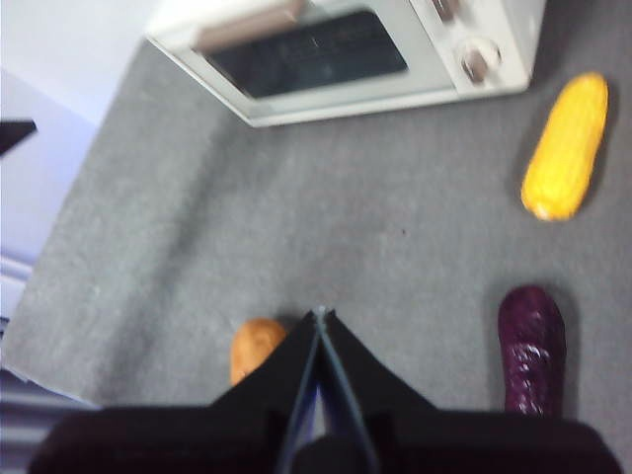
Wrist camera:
Next: overall length of the corn.
(A) 7.3 centimeters
(B) 13.2 centimeters
B
So how far away from us is the corn in this picture?
(A) 34.0 centimeters
(B) 9.7 centimeters
(C) 18.1 centimeters
A
Estimate how far the dark purple vegetable at pixel (531, 338) lies from the corn at pixel (556, 182) in the physical scene.
(A) 8.1 centimeters
(B) 12.2 centimeters
(C) 27.5 centimeters
(D) 18.3 centimeters
B
